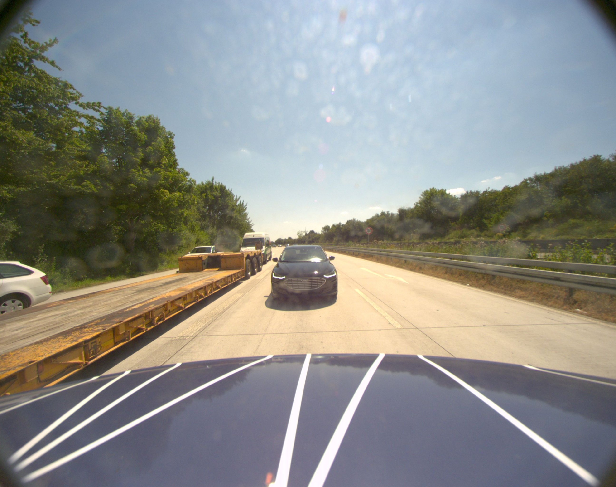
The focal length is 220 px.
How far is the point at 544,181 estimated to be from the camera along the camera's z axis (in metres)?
22.1

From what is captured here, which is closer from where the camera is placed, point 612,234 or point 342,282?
point 342,282

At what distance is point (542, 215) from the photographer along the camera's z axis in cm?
2100

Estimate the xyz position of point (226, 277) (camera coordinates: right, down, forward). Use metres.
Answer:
(-2.87, 1.12, 7.56)

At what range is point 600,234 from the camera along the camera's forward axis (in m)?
15.5

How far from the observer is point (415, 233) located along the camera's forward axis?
136 ft

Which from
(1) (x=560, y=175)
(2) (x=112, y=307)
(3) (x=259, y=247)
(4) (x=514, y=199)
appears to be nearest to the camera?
(2) (x=112, y=307)

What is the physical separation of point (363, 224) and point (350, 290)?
60508mm

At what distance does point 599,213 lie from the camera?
56.1 feet

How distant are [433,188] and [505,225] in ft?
57.7

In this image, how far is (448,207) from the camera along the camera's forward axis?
35132mm

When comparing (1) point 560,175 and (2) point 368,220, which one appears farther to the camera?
(2) point 368,220

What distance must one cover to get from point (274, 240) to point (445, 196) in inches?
1329

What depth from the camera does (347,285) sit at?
27.0 ft

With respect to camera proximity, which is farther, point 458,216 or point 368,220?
point 368,220

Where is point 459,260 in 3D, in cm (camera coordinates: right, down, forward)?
(577, 55, 827)

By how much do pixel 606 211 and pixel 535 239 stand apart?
435 centimetres

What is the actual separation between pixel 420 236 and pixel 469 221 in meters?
8.71

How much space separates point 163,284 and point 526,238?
28.3 metres

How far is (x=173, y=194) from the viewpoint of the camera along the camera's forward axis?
15798mm

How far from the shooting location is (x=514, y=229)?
22.8m

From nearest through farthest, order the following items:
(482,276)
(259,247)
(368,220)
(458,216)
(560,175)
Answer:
(482,276), (259,247), (560,175), (458,216), (368,220)

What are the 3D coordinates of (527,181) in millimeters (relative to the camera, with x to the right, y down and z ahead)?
(23147, -6866, 22945)
